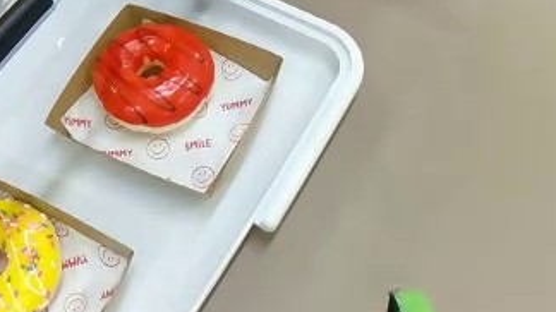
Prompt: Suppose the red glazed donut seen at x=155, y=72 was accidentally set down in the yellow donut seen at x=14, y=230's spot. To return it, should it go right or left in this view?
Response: right

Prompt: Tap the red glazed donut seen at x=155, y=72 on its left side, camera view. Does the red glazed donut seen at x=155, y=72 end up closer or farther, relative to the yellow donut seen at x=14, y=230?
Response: farther

